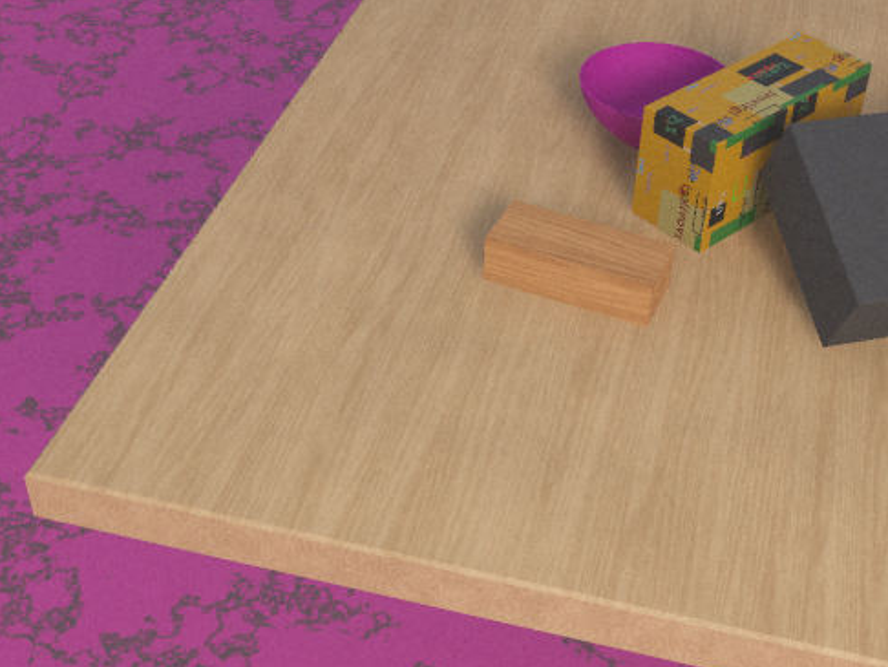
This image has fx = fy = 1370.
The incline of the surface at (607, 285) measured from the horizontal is 90 deg.
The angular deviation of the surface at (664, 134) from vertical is 0 deg.
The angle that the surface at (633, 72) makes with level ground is 57 deg.
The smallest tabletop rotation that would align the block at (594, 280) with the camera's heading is 66 deg.
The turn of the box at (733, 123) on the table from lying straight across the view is 41 deg.
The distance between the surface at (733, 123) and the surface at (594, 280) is 0.118 m.
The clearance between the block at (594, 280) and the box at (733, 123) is 0.035 m.
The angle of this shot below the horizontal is 40 deg.
